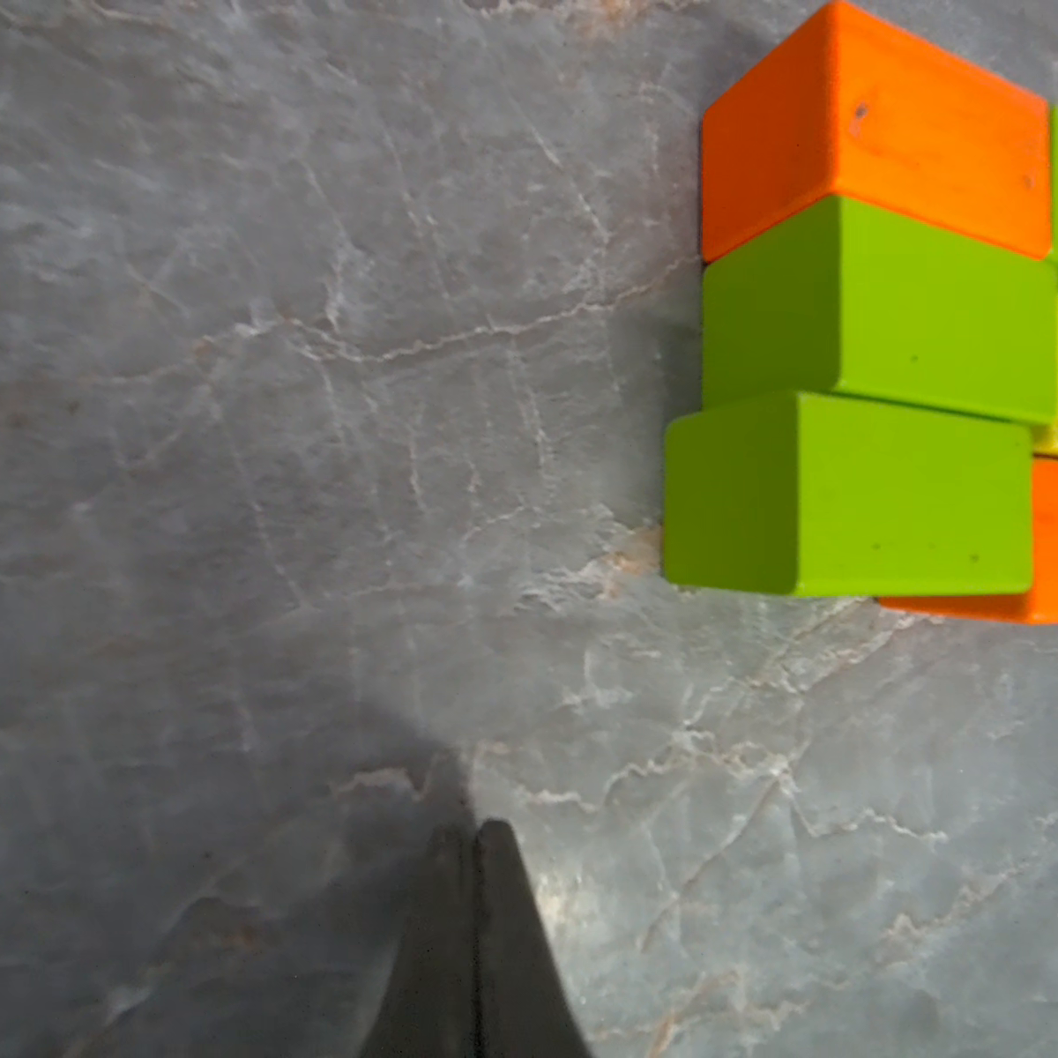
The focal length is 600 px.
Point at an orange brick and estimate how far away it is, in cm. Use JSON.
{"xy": [867, 115], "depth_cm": 9.5}
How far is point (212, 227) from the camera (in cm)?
8.8
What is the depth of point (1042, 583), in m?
0.111
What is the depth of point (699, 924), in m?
0.117
